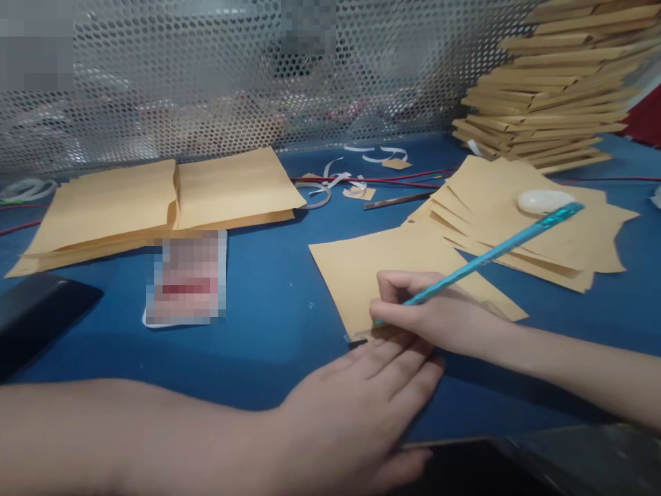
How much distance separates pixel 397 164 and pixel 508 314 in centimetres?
36.9

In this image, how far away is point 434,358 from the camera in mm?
213

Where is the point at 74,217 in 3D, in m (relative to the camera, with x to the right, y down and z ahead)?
(-0.399, -0.064, 0.294)

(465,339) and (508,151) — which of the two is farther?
(508,151)

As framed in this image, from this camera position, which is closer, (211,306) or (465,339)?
(465,339)

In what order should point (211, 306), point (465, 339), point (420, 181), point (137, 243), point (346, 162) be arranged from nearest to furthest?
1. point (465, 339)
2. point (211, 306)
3. point (137, 243)
4. point (420, 181)
5. point (346, 162)

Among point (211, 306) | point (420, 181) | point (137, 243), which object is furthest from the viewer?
point (420, 181)

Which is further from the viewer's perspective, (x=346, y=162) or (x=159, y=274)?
(x=346, y=162)

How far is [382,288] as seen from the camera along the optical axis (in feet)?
0.697

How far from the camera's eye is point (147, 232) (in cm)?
25.9

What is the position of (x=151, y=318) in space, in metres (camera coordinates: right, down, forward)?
(-0.191, 0.101, 0.215)

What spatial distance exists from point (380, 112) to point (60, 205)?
686 millimetres

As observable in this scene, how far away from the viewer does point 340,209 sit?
0.362 metres

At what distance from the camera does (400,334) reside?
0.746ft

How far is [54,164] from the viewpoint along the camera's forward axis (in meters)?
0.409

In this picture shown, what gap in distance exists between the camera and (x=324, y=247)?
0.286 meters

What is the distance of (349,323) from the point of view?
23.4cm

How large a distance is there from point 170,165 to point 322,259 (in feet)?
1.383

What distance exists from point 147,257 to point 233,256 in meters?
0.102

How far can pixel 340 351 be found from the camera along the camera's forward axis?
0.710 ft

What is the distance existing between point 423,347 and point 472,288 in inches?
4.25

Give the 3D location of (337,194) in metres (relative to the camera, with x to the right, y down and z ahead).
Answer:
(0.011, -0.122, 0.384)

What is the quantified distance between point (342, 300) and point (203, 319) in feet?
0.493
